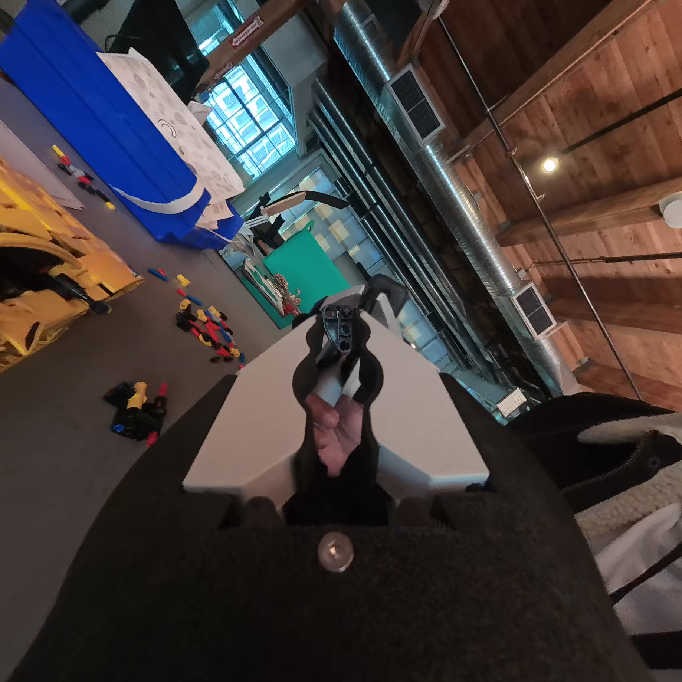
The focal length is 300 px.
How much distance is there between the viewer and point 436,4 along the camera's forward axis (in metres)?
0.566

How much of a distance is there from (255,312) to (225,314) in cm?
17.5

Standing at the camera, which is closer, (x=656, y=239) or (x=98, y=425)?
(x=98, y=425)

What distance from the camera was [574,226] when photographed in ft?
9.203

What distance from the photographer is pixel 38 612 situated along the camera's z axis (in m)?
0.101

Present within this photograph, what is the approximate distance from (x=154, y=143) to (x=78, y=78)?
0.103 meters

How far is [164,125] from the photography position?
48.2cm

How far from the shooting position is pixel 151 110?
46.8 cm

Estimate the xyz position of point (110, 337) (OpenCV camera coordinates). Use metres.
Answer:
(-0.168, -0.002, 0.218)

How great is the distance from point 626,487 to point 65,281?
408mm

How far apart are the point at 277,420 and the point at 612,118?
3578 mm

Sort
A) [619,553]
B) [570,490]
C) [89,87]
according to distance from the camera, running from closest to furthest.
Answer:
[619,553], [570,490], [89,87]

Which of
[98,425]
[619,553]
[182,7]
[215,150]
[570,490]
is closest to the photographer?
[98,425]

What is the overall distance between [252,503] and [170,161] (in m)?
0.476

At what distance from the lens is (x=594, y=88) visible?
2.322 m

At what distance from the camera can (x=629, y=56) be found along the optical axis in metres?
2.043

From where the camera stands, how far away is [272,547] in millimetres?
50

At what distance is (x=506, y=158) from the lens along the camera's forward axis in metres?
3.443

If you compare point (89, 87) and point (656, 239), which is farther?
point (656, 239)

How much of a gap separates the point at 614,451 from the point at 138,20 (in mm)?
1559

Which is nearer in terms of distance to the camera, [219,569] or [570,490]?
[219,569]

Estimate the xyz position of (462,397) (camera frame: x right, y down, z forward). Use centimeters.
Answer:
(3.5, 1.7, 8.6)

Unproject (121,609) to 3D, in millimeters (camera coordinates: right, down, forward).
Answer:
(-32, 39, 43)
